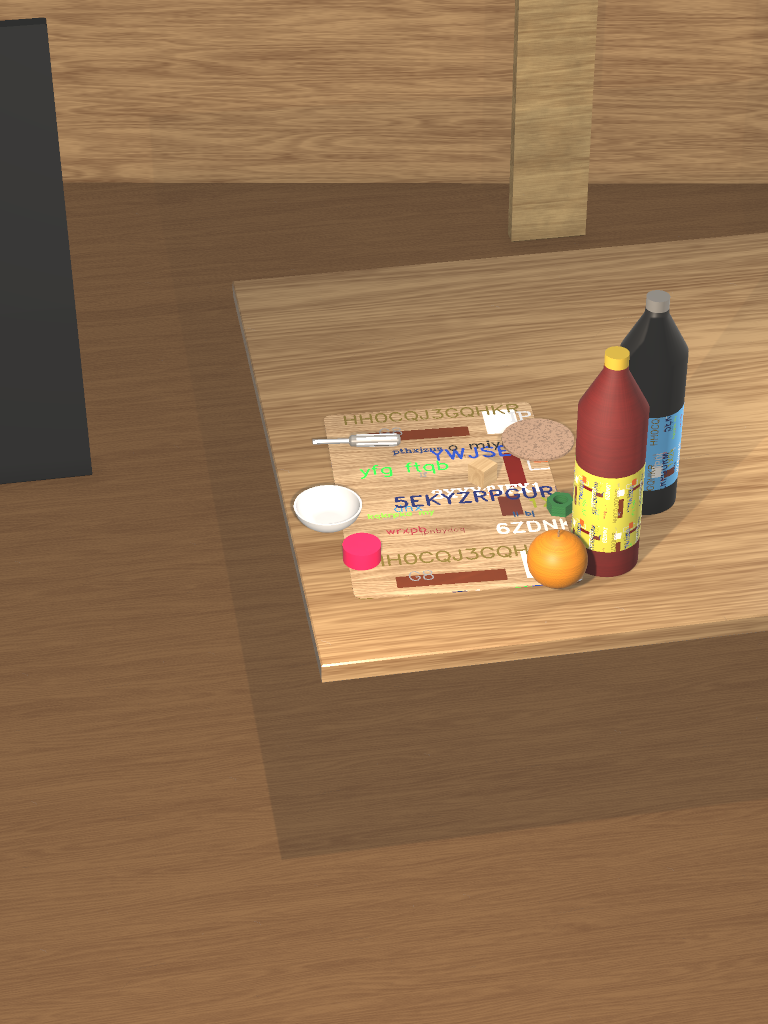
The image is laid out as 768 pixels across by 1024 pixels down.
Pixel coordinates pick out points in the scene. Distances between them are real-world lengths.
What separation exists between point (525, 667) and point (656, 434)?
1.287 m

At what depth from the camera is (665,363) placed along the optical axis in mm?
2833

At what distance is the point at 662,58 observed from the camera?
543.5cm

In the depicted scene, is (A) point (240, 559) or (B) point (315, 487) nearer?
(B) point (315, 487)

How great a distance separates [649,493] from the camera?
2950mm

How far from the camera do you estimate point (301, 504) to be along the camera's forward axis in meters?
2.960

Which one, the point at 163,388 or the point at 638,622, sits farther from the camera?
the point at 163,388

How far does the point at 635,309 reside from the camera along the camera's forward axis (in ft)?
11.141

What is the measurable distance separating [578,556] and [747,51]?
293.9cm

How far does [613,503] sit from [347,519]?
374 millimetres

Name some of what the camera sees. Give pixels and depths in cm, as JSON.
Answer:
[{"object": "bottle", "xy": [662, 396], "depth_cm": 286.0}, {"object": "cube", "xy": [482, 471], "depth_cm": 300.3}]

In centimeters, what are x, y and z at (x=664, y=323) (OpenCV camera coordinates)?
(35.5, -23.9, 282.7)

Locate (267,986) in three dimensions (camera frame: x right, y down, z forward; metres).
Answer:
(-0.183, 0.743, 3.499)

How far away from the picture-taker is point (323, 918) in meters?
3.615

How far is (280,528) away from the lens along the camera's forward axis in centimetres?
446.9

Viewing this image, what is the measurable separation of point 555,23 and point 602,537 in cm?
252.9

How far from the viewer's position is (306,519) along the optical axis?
9.568ft

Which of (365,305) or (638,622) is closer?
(638,622)
